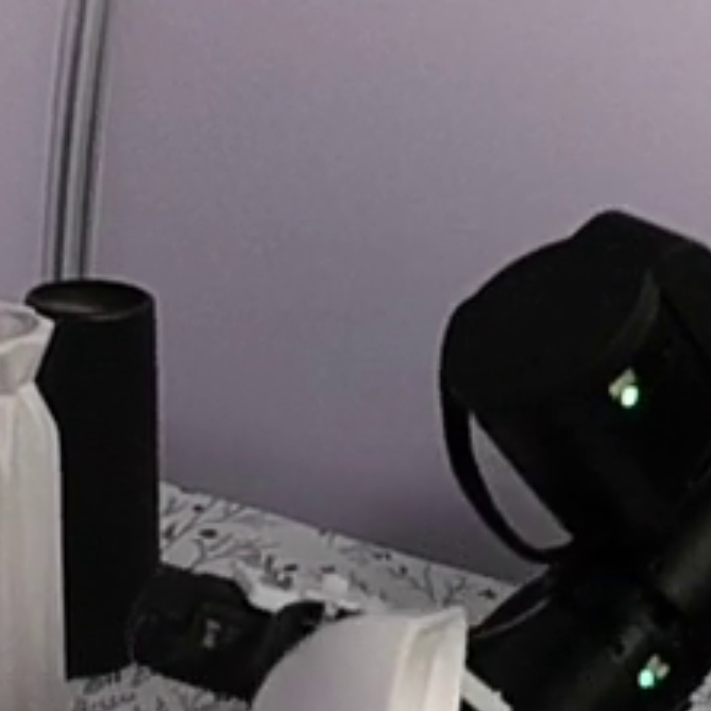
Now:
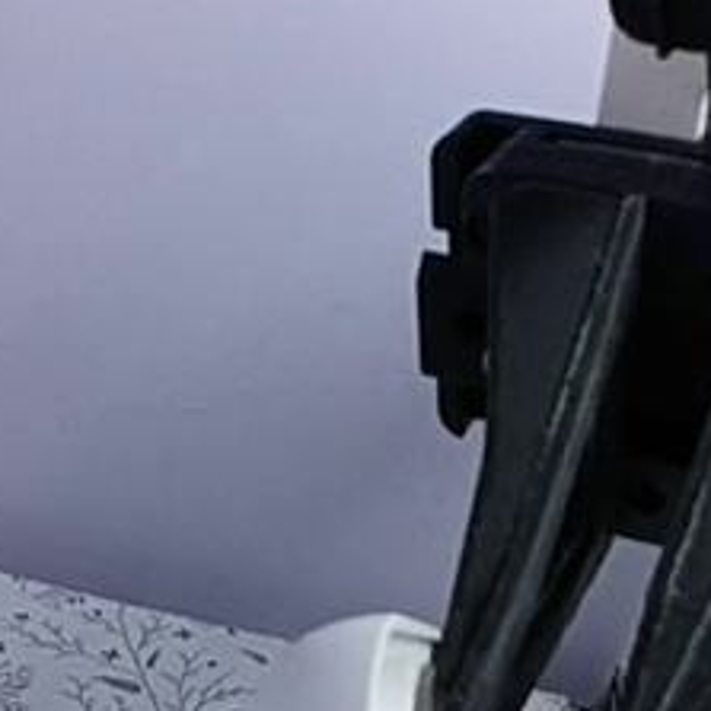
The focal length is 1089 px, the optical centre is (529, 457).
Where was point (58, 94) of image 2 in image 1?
[374, 64]
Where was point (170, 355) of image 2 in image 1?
hidden
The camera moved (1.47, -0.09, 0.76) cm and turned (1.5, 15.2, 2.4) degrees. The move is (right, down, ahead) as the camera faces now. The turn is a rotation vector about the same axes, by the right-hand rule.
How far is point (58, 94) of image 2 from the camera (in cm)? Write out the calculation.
Same point in image 1: (374, 64)
Lens distortion: too large to triangulate
Depth ≈ 68.6 cm
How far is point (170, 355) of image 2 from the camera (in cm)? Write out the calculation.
Same point in image 1: hidden, so can't triangulate
Depth ≈ 74.1 cm
